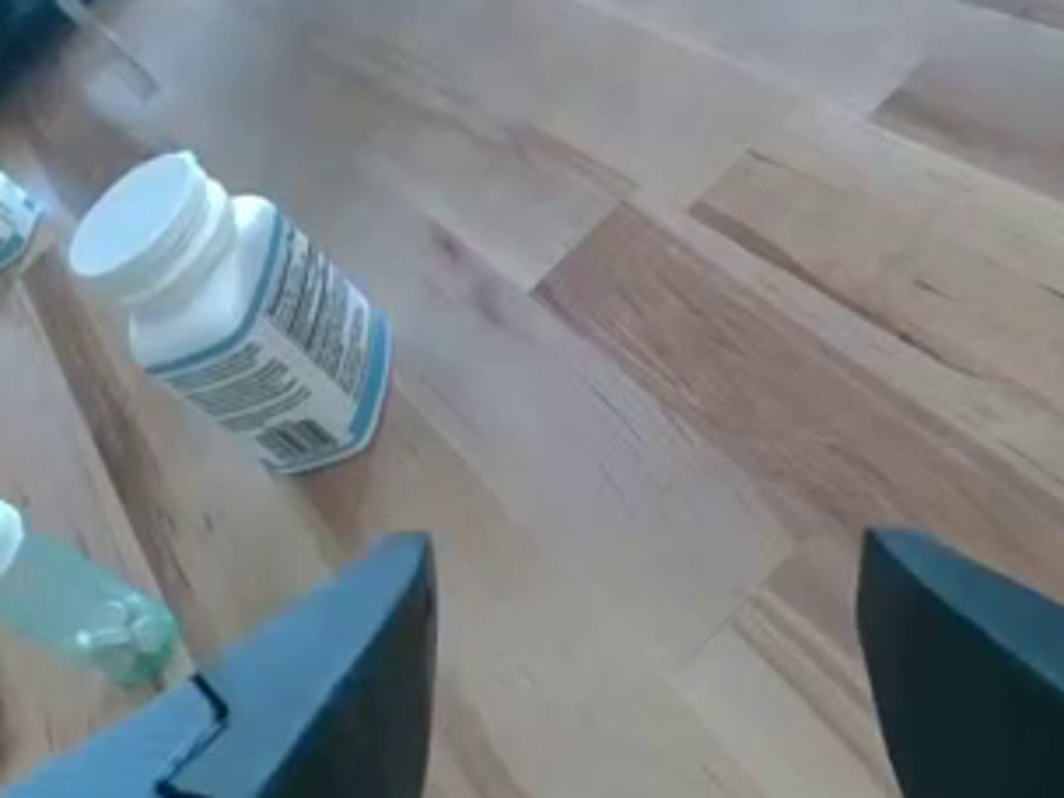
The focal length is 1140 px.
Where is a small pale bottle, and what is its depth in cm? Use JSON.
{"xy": [1, 568], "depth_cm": 26.5}
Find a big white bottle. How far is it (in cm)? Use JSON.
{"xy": [260, 337], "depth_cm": 28.1}
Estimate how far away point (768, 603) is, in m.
0.23
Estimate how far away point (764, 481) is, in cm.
24.8
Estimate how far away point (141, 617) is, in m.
0.30
